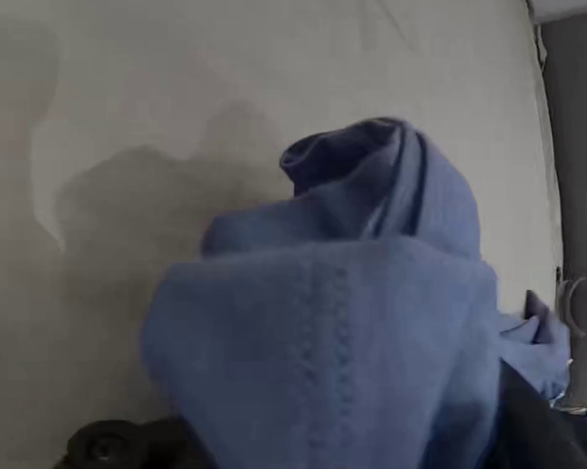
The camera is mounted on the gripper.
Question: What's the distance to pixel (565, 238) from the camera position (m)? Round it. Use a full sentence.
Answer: The depth of pixel (565, 238) is 0.87 m.

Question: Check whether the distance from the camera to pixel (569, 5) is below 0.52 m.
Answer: No

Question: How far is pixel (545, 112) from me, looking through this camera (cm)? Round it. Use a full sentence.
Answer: The camera sees pixel (545, 112) at a depth of 85 cm.

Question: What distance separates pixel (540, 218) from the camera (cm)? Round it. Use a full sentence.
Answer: The camera sees pixel (540, 218) at a depth of 54 cm.

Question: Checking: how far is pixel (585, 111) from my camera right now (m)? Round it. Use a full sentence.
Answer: Relative to the camera, pixel (585, 111) sits at a depth of 0.88 m.

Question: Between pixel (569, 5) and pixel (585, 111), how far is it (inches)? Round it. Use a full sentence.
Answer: Pixel (585, 111) and pixel (569, 5) sit about 22 in from each other.

